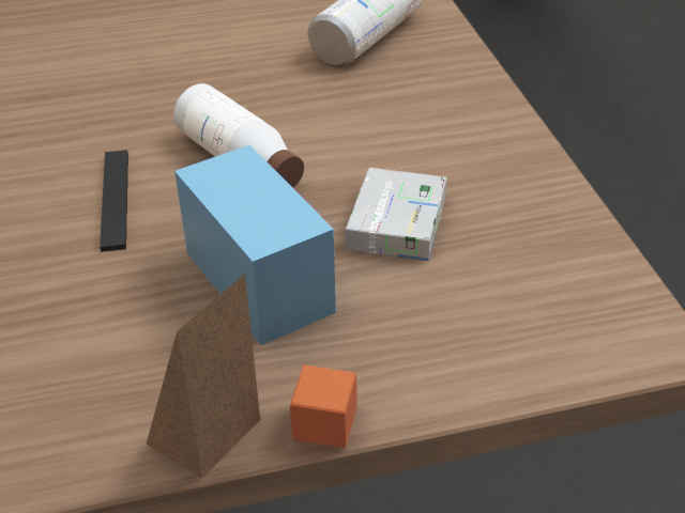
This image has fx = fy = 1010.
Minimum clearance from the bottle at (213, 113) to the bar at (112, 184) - 45 millimetres
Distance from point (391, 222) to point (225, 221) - 139 millimetres
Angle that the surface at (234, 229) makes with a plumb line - 89 deg
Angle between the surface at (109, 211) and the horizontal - 0 deg
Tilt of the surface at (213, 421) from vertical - 0 deg
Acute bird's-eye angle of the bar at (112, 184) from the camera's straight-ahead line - 8 deg
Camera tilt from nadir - 50 deg
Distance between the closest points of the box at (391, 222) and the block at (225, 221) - 41 millimetres
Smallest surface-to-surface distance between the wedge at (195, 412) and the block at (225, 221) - 50 millimetres
